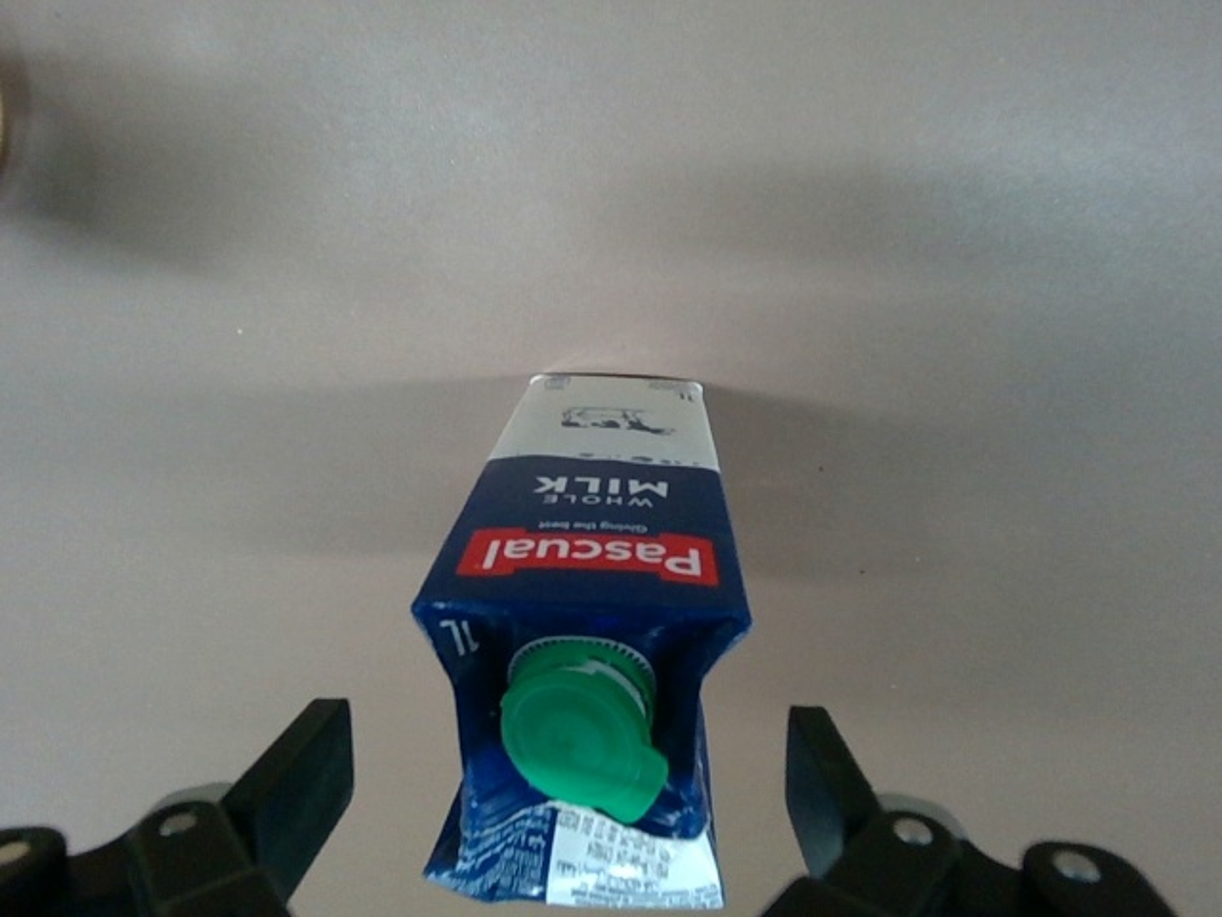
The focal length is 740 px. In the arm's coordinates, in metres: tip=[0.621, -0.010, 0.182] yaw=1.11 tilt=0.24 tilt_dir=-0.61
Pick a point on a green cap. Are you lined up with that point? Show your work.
Green cap: at (583, 723)
Spot straight below the gripper: (570, 746)
Gap right in the image ≈ 0.005 m
Gap up in the image ≈ 0.025 m
Image right, in the arm's axes = (cos(yaw), sin(yaw)) = (cos(1.11), sin(1.11)) = (0.445, 0.896)
Image up, in the arm's axes = (-sin(yaw), cos(yaw)) = (-0.896, 0.445)
Move = gap right × image right + gap up × image up = 0.005 × (0.445, 0.896) + 0.025 × (-0.896, 0.445) = (-0.020, 0.016) m
Goal = tip + move = (0.621, -0.010) + (-0.020, 0.016) = (0.601, 0.006) m
Distance to move = √((-0.020)² + 0.016²) = 0.026 m
Lined up (within 0.02 m)? 0.026 ≥ 0.02, so no
